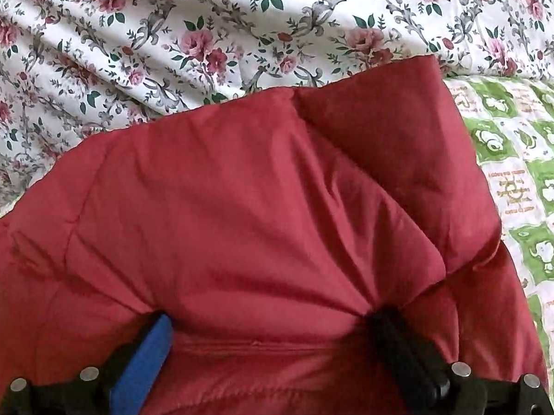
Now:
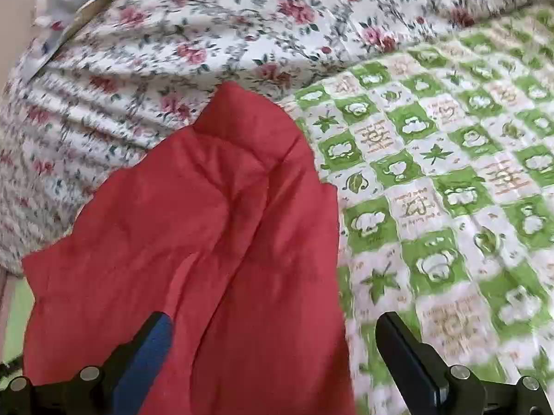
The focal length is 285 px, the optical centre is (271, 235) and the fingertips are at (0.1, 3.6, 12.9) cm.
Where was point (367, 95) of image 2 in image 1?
[496, 125]
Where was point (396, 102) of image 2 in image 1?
[533, 151]
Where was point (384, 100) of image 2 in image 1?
[520, 142]
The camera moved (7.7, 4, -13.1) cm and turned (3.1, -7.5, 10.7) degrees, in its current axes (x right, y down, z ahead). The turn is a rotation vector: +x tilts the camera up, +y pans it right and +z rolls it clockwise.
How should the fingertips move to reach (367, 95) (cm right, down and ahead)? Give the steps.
Same point in image 1: (496, 125)
Lens distortion: too large to triangulate
Estimated depth ≈ 27.4 cm
Right of the camera ≈ 10.6 cm
Down from the camera ≈ -15.5 cm
From the fingertips = (right, down, depth) - fingertips = (10.6, -15.5, 27.4) - (0.1, 3.6, 12.9) = (10.5, -19.1, 14.5) cm
Between the fingers? no
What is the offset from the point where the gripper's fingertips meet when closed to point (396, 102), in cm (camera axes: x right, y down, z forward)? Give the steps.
Same point in image 1: (533, 151)
Lens distortion: too large to triangulate
Estimated depth ≈ 25.0 cm
Right of the camera ≈ 12.9 cm
Down from the camera ≈ -13.7 cm
From the fingertips = (right, down, depth) - fingertips = (12.9, -13.7, 25.0) - (0.1, 3.6, 12.9) = (12.8, -17.3, 12.1) cm
Between the fingers? no
